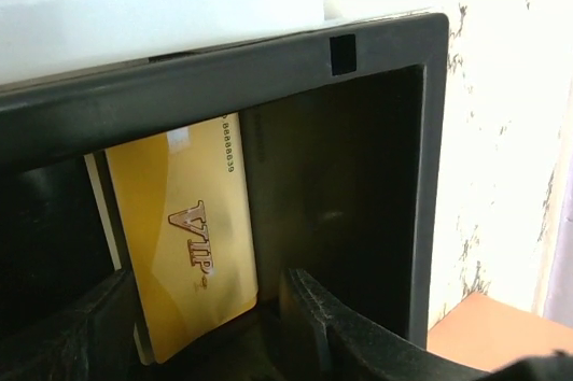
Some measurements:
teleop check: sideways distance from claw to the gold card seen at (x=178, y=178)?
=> left: 0.010 m
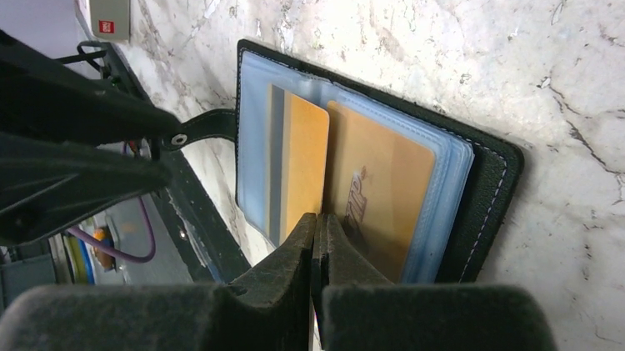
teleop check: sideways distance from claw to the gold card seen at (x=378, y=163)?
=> right: 0.022 m
